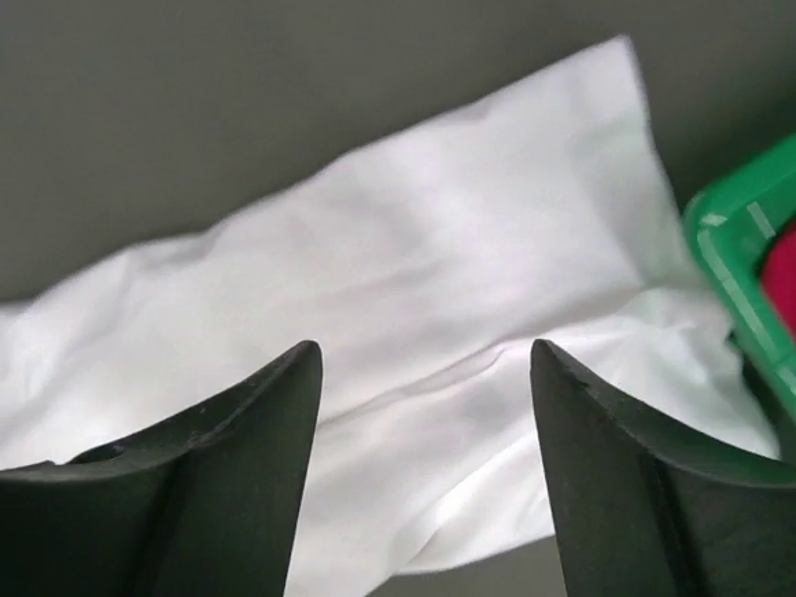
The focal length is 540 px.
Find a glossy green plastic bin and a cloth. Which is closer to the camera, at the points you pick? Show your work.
Glossy green plastic bin: pixel (721, 225), depth ≈ 18.2 cm
Cloth: pixel (511, 221), depth ≈ 24.3 cm
Depths: 18.2 < 24.3
Answer: glossy green plastic bin
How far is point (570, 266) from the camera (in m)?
0.242
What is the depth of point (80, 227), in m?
0.261
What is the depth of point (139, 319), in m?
0.260
